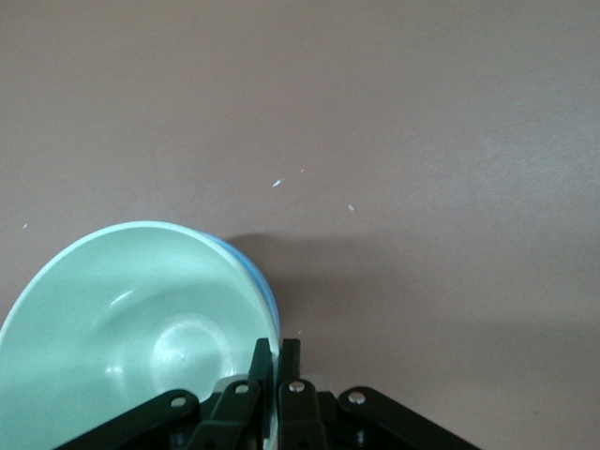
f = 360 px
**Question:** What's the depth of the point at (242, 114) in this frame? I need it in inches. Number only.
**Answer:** 11.1

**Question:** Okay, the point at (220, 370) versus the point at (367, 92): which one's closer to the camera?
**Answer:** point at (220, 370)

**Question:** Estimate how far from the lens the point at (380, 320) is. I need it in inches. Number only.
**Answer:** 10.2

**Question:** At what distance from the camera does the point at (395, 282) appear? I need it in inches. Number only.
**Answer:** 10.1

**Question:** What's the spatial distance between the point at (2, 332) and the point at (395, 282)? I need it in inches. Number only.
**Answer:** 8.7

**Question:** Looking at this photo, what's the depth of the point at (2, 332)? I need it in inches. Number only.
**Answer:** 6.2

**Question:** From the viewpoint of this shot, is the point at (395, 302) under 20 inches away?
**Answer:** yes

